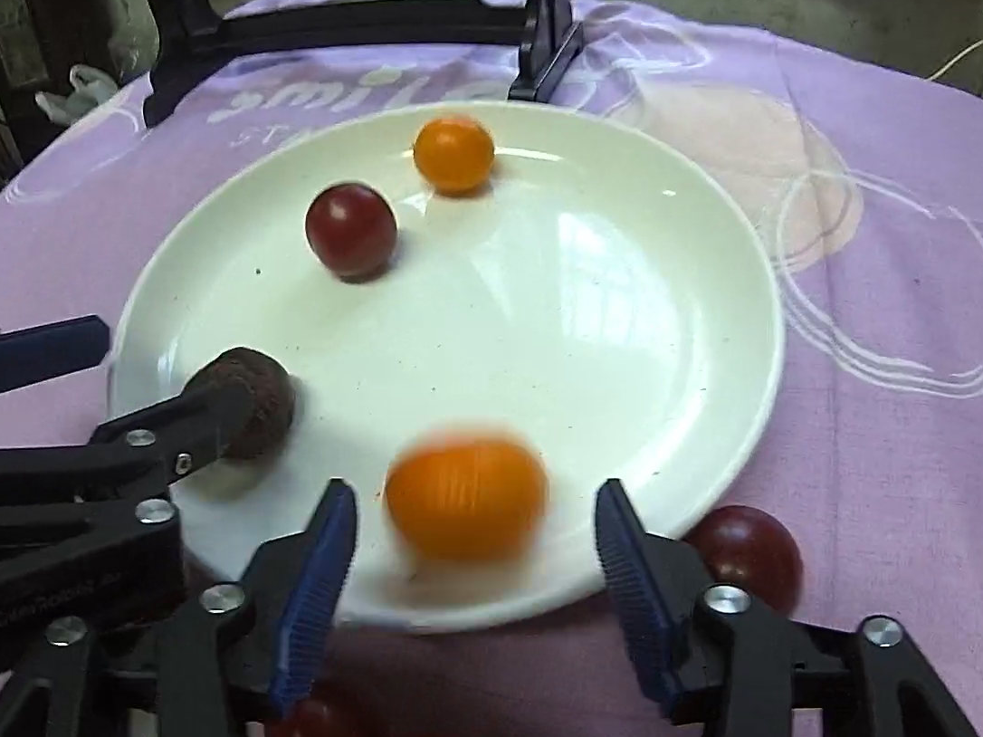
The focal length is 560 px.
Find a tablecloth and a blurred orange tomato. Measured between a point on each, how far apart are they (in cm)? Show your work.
Tablecloth: at (928, 459), depth ≈ 15.3 cm
Blurred orange tomato: at (466, 500), depth ≈ 13.4 cm
Offset across the image ≈ 16.9 cm
Depth offset = 15.3 − 13.4 = 1.9 cm
Total distance = √(offset across the image² + depth offset²) = √(16.9² + 1.9²) = 17.0 cm
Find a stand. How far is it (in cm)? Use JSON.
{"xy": [348, 24], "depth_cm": 37.2}
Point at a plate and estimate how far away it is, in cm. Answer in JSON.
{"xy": [656, 205], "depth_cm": 23.1}
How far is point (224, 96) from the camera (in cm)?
40.7
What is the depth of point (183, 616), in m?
0.068
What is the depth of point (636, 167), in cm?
24.1
